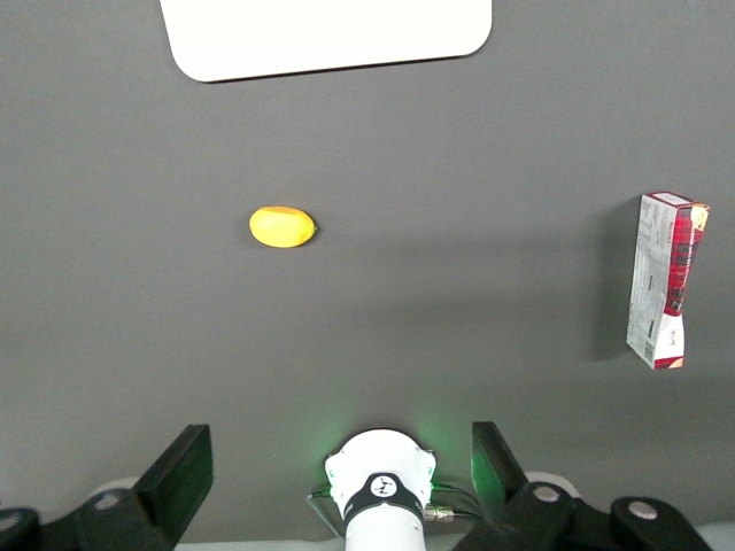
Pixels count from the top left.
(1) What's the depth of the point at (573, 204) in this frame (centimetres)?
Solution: The point at (573, 204) sits about 58.4 centimetres away.
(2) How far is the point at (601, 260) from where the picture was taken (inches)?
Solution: 24.0 inches, roughly.
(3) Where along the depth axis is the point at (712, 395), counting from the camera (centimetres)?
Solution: 68.8 centimetres from the camera.
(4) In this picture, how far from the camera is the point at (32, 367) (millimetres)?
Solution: It's about 684 millimetres away.
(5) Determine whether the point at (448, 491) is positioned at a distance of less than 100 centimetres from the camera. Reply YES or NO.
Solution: YES.
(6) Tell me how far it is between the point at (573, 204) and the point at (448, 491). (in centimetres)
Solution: About 51.2 centimetres apart.
